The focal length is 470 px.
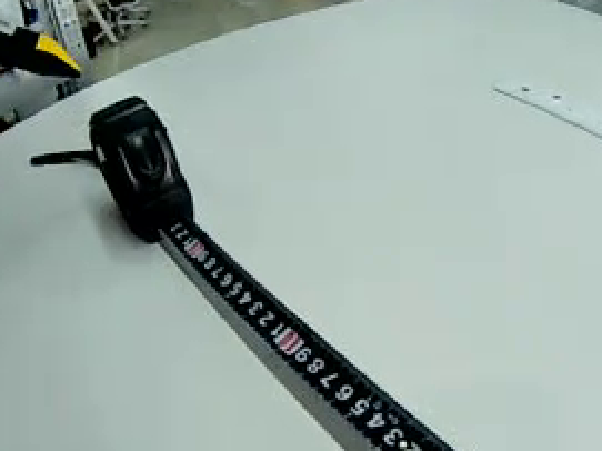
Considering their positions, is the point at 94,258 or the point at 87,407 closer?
the point at 87,407

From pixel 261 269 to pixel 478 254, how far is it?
13.1cm

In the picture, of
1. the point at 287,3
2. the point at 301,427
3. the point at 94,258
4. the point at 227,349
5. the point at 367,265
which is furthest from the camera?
the point at 287,3

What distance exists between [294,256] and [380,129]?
168 millimetres

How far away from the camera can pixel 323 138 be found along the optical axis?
39.5cm

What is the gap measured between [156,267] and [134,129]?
0.298 ft

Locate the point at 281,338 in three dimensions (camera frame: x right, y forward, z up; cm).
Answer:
(-1.0, 22.2, -5.4)

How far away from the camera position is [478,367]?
20.8cm

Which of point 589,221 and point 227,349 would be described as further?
point 589,221

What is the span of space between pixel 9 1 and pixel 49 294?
3.910 ft

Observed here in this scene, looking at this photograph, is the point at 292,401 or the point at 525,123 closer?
the point at 292,401

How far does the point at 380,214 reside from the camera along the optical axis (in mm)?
307

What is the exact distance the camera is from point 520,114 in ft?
1.340

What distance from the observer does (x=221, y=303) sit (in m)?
0.253

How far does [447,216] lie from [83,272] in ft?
0.811

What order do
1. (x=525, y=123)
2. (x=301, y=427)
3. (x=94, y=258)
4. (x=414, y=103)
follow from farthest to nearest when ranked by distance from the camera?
1. (x=414, y=103)
2. (x=525, y=123)
3. (x=94, y=258)
4. (x=301, y=427)

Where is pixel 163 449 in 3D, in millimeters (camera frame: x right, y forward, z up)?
(-64, 192, -101)

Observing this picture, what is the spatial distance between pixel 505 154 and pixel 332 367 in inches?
9.69

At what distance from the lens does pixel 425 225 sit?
0.294m

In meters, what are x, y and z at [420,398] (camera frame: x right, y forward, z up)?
(0.055, 0.200, -0.078)

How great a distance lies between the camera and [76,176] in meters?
0.410

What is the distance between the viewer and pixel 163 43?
3.705 m

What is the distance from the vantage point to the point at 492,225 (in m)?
0.288
